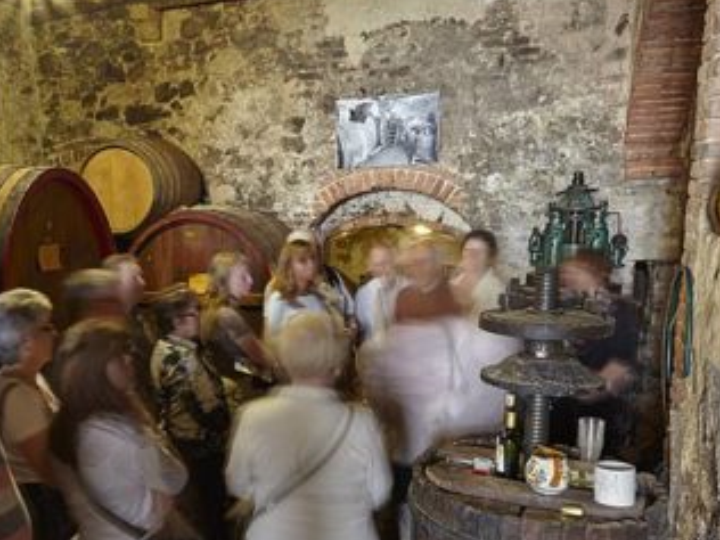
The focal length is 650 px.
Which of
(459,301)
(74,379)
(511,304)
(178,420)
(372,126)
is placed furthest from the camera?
(372,126)

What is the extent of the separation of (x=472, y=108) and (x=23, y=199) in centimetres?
382

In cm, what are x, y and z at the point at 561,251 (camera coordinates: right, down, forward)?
(155, -11, 550)

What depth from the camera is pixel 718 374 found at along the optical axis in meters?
2.80

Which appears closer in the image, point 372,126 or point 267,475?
point 267,475

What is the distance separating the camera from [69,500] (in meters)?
1.95

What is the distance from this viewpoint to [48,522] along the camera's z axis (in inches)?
95.6

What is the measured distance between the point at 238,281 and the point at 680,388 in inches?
98.6

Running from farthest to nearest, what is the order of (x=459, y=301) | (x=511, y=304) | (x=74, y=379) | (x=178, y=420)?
(x=511, y=304) → (x=459, y=301) → (x=178, y=420) → (x=74, y=379)

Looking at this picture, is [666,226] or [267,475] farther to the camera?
[666,226]

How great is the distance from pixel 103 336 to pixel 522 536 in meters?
1.59

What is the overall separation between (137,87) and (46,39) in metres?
1.14

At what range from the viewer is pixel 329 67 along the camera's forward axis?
6.20m

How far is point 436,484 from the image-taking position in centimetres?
250

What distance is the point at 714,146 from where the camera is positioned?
3266 millimetres

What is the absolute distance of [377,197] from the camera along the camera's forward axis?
627cm

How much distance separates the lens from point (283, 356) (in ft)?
7.17

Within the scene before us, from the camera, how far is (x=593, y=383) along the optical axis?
2.46 m

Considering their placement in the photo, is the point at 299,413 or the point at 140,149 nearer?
the point at 299,413

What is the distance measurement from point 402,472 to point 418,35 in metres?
3.91

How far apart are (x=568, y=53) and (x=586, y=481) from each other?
4122 millimetres

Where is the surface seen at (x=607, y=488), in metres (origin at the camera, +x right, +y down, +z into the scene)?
(0.86, 0.79, 2.40)

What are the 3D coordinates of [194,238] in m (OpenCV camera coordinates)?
(-1.36, -0.25, 5.19)
